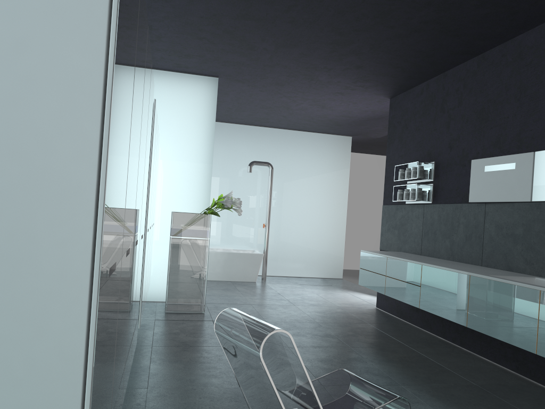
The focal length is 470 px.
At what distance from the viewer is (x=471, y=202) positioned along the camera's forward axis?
5.87m

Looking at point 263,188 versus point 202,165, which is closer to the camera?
point 202,165

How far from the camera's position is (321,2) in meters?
4.93

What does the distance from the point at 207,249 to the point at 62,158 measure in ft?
19.0

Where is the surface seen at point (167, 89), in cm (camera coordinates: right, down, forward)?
(-171, -205, 771)

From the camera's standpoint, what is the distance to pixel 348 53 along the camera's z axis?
638 centimetres

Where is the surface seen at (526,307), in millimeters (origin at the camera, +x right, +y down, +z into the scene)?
(2181, 796, 4050)

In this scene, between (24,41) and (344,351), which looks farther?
(344,351)

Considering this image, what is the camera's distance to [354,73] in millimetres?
7205

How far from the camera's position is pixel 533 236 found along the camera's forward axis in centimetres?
498

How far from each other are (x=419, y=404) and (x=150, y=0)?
4869 millimetres

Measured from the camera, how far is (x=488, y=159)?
565 cm

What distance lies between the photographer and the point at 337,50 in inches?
247

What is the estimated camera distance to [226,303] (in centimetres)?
796

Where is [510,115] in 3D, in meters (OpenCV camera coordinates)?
(2.76, -1.15, 5.48)

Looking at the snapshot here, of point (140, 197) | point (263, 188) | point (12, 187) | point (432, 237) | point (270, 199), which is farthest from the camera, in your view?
point (263, 188)

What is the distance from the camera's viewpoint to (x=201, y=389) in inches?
159

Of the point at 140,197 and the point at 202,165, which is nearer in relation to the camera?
the point at 140,197

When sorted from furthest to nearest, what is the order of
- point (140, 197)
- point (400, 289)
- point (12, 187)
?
point (400, 289) → point (140, 197) → point (12, 187)

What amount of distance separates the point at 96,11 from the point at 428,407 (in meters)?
3.88

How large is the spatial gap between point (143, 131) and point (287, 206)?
9.27 metres

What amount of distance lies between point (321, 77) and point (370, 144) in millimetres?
6427

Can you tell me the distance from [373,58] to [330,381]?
15.1 feet
